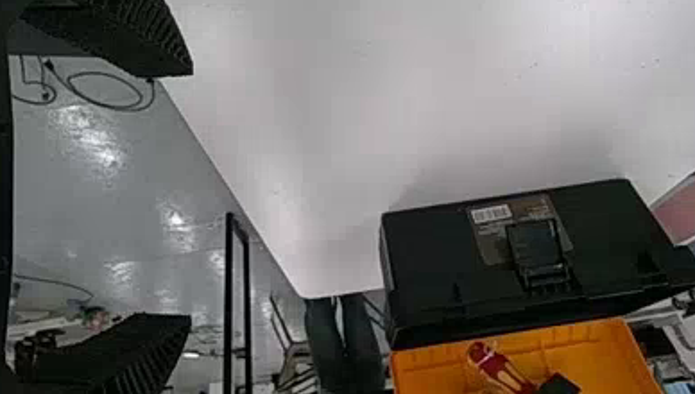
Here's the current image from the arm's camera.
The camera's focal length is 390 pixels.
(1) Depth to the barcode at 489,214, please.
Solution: about 49.5 cm
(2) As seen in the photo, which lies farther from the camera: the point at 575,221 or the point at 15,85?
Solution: the point at 15,85
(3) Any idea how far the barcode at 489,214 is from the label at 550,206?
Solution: about 7.7 cm
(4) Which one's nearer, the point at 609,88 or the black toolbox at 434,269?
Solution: the point at 609,88
